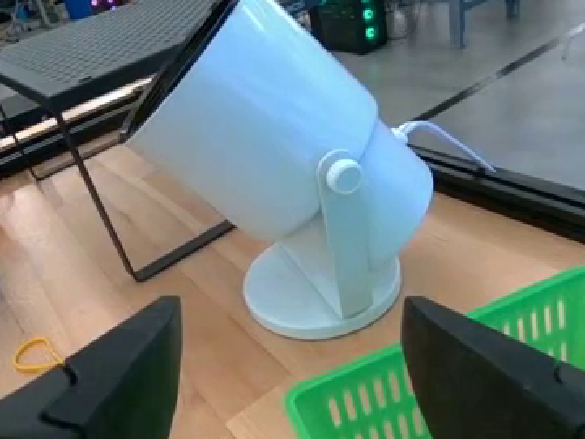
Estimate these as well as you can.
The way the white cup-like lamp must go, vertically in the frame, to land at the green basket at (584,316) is down.
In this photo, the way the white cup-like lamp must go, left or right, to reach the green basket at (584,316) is right.
